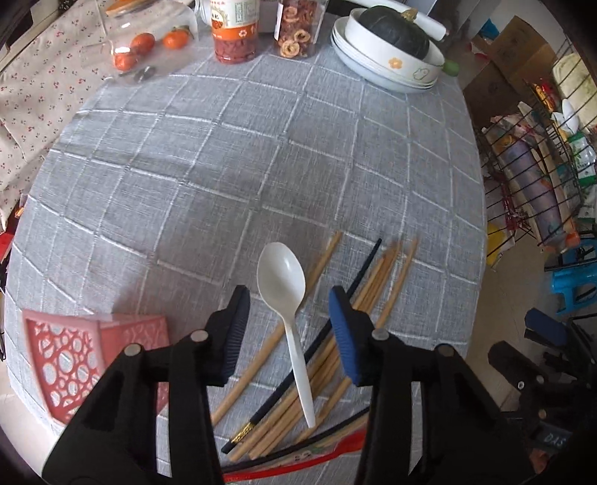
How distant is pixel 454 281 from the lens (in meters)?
0.200

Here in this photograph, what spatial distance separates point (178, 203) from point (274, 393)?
0.583 feet

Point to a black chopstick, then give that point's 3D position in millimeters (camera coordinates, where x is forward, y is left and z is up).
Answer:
[320, 337], at (169, -26, -82)

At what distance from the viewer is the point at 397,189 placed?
21.3 cm

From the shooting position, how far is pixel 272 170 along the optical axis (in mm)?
199

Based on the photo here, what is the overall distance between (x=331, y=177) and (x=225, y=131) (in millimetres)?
112

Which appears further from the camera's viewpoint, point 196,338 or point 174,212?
point 174,212

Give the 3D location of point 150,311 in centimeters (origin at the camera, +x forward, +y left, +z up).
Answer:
(15.8, 11.4, -6.4)

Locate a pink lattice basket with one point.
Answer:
[74, 359]

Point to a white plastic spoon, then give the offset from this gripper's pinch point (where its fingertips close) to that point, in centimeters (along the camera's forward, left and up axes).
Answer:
(287, 299), offset (4.1, 0.0, -1.4)

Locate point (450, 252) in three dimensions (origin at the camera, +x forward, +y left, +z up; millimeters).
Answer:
(207, -180, -19)

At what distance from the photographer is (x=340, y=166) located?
20.9 cm

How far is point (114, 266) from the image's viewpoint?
0.160 metres

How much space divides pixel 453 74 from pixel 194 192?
1.356ft

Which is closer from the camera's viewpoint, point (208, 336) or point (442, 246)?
point (208, 336)

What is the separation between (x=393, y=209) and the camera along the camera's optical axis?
20.7 centimetres

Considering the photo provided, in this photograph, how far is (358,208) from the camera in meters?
0.202

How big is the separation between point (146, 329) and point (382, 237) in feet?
0.675

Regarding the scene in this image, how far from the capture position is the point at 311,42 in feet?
0.719

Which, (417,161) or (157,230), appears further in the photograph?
(417,161)
